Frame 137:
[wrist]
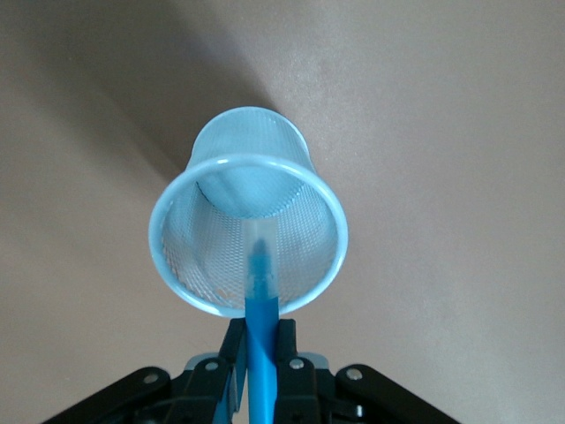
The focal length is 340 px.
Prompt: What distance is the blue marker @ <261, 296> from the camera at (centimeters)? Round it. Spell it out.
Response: fourteen centimetres

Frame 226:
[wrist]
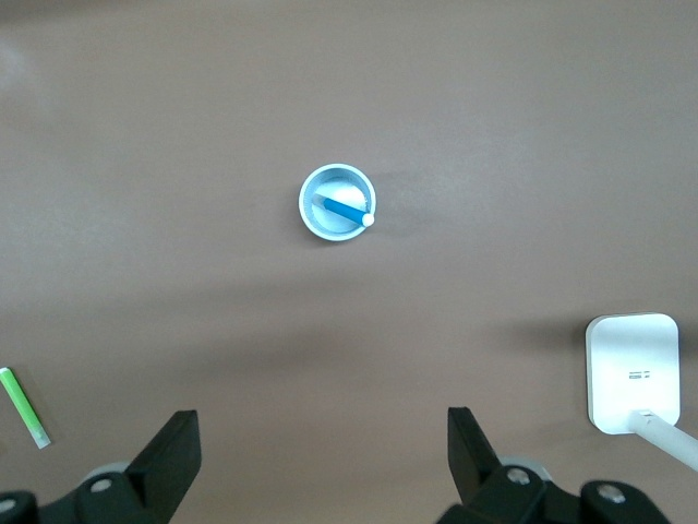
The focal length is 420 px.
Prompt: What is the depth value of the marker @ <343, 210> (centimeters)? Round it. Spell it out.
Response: fifty-one centimetres

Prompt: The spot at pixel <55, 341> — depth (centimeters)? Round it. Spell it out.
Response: sixty-two centimetres

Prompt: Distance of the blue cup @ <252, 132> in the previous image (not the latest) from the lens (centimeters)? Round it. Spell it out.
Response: sixteen centimetres

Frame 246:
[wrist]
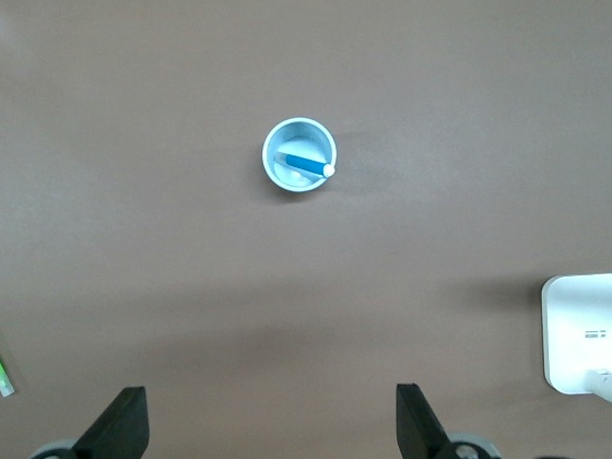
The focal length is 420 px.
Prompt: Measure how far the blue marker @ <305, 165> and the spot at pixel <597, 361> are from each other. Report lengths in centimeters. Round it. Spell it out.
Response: forty-nine centimetres

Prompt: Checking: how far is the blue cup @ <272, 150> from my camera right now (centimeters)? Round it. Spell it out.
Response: fifty-seven centimetres

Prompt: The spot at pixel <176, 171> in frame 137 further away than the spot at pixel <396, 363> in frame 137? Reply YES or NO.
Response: NO

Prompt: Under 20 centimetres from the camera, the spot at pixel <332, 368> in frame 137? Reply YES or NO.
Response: NO

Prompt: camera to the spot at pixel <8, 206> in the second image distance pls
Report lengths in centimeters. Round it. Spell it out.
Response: sixty-one centimetres

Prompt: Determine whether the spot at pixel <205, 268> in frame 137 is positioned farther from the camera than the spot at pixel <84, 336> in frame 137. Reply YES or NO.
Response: NO

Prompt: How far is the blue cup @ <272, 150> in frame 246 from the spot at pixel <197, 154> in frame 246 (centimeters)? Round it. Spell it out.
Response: thirteen centimetres

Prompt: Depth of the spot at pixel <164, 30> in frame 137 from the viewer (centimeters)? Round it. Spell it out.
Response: nineteen centimetres

